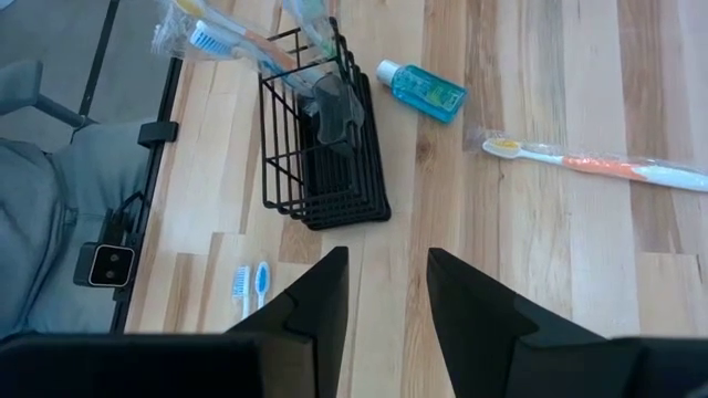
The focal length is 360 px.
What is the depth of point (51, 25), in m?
2.083
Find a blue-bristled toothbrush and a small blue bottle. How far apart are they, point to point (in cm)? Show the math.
Blue-bristled toothbrush: at (241, 276), depth ≈ 36.0 cm
Small blue bottle: at (424, 90), depth ≈ 33.9 cm
Gap across the image ≈ 25.6 cm
Depth gap = 36.0 - 33.9 = 2.1 cm
Distance = √(gap across the image² + depth gap²) = √(25.6² + 2.1²) = 25.7 cm
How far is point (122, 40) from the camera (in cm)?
185.4
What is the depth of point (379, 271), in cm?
33.2
